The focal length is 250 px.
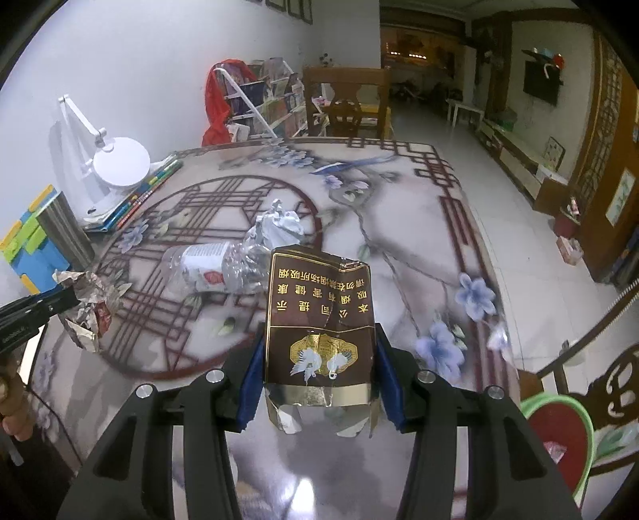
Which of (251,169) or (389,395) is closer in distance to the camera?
(389,395)

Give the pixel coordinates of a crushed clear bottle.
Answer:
(216,266)

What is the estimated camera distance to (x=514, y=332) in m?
0.94

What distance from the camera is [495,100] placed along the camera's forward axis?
7.866ft

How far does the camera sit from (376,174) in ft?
1.46

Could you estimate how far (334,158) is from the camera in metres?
0.51

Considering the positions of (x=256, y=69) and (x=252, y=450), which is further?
(x=256, y=69)

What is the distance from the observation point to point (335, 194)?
400mm

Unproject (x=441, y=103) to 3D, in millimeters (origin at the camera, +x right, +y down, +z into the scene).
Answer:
(2389, -3272, 3587)

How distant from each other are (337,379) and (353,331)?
2.2cm

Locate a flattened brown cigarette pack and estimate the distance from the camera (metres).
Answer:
[320,332], 0.102 metres

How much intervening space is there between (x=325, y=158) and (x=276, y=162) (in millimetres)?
112

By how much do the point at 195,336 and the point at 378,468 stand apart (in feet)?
0.74

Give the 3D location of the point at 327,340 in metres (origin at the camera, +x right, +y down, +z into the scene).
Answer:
(0.003, 0.030, 0.101)

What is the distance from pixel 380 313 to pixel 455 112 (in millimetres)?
4498

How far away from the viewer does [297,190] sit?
419 mm

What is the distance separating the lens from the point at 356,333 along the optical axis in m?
0.10

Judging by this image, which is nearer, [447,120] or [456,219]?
[456,219]

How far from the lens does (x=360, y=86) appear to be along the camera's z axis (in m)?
0.87
